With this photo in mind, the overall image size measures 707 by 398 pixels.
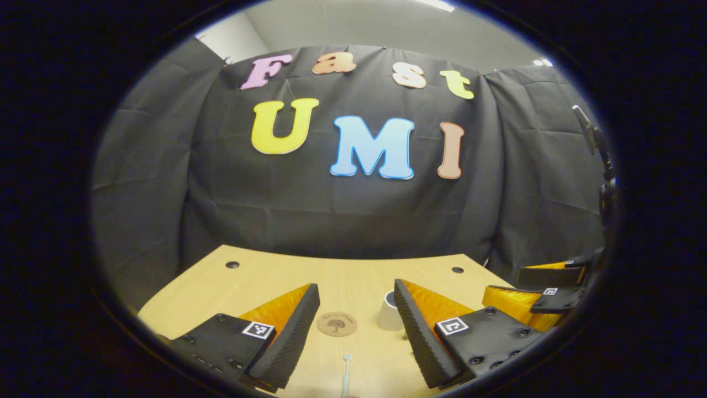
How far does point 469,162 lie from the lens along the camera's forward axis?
0.838 metres

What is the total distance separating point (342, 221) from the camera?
872 mm

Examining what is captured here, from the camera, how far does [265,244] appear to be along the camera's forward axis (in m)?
0.878

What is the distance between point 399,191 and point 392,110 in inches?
19.37

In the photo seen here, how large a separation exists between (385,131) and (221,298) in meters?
1.039

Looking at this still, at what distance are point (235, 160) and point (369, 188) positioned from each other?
0.773 meters

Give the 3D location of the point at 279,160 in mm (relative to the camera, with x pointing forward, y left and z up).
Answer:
(822, 379, 263)

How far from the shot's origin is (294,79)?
0.751 meters

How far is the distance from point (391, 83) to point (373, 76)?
118 millimetres

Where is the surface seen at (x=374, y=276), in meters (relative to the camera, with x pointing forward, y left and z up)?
(0.613, -0.076, -0.301)

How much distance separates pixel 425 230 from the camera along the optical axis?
34.95 inches

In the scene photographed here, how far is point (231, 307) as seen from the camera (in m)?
0.326

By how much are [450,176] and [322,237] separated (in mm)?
774

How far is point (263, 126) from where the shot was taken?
0.790 metres

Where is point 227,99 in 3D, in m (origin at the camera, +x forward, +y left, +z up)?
(0.734, 0.835, 0.794)

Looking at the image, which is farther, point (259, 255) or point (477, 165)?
point (477, 165)

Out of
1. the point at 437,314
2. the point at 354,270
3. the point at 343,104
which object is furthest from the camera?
the point at 343,104

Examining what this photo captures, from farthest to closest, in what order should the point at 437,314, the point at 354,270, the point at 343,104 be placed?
the point at 343,104 > the point at 354,270 > the point at 437,314

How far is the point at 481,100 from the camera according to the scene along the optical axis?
0.763 meters

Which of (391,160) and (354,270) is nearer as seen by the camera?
(354,270)

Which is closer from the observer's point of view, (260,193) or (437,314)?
(437,314)

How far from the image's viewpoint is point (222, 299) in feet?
1.122

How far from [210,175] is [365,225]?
3.273 feet
